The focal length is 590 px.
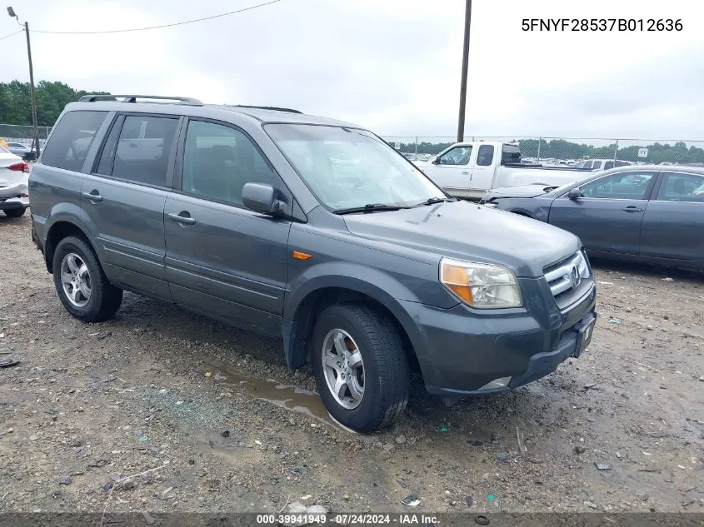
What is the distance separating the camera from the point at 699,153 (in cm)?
1816

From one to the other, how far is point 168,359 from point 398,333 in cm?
214

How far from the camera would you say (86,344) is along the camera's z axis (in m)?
4.84

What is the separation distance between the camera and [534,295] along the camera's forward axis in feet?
10.3

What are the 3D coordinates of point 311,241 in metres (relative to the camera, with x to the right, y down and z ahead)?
(-0.25, -0.14, 3.53)

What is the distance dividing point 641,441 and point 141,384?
330cm

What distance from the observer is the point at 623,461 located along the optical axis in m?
3.34

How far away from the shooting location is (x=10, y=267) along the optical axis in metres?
7.38

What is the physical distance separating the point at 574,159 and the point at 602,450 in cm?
1811

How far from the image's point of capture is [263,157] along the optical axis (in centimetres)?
387

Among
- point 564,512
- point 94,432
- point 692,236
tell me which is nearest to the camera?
point 564,512

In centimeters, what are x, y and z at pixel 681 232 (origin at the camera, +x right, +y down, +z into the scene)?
(411, -38, 733)

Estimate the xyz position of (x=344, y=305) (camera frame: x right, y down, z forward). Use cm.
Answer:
(-4, 25, 347)

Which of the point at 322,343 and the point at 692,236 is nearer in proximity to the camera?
the point at 322,343

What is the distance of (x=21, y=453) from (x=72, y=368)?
119 centimetres

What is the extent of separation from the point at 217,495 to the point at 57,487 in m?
0.80

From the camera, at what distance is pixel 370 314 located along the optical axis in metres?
3.35

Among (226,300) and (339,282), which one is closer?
(339,282)

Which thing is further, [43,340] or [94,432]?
[43,340]

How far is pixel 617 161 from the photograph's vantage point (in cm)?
1845

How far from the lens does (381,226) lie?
136 inches

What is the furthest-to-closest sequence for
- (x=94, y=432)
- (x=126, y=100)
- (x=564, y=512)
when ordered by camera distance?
1. (x=126, y=100)
2. (x=94, y=432)
3. (x=564, y=512)

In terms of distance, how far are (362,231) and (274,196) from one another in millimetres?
608
